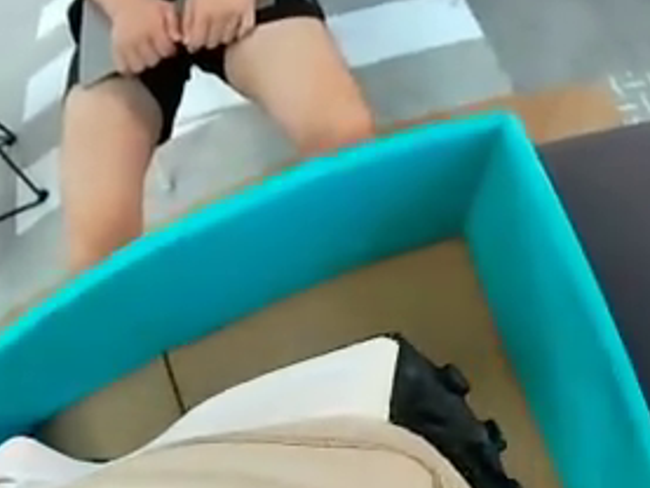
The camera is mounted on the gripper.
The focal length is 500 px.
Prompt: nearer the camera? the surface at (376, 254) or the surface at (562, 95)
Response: The surface at (376, 254)

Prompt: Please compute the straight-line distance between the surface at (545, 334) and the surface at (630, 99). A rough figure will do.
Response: 130 cm

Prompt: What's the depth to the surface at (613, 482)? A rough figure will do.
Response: 17 cm

